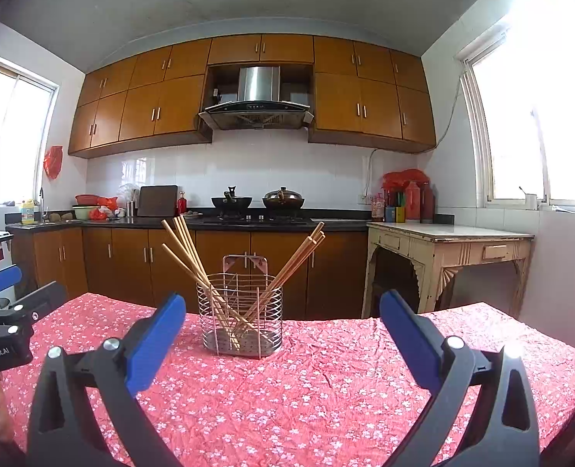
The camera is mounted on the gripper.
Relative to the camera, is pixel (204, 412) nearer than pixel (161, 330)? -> No
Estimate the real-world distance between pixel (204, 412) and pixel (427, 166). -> About 2.34 metres
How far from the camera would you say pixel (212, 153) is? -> About 1.99 metres
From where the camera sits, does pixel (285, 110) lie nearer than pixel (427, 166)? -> Yes
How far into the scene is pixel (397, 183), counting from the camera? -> About 1.85 metres
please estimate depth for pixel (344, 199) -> About 2.07 metres
